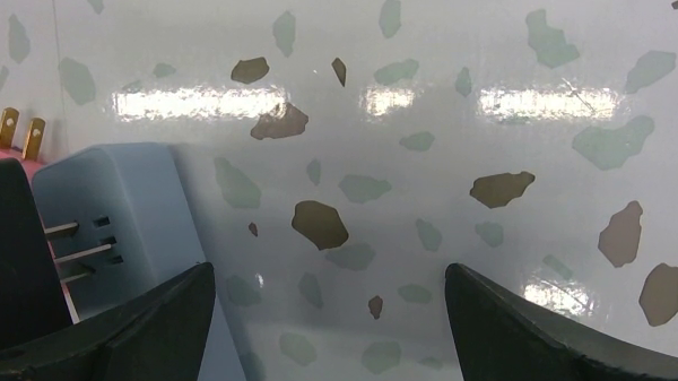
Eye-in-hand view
1. If this photo were printed on thin paper and viewed from the back against a light, which side would the light blue power strip seen at (121, 191) be on, left or right?
[A] right [B] left
A
2. If someone wants to set a spoon beside the light blue power strip seen at (121, 191) on the same side as the gripper, which side, right or left, in the camera's view should they use?
[A] left [B] right
B
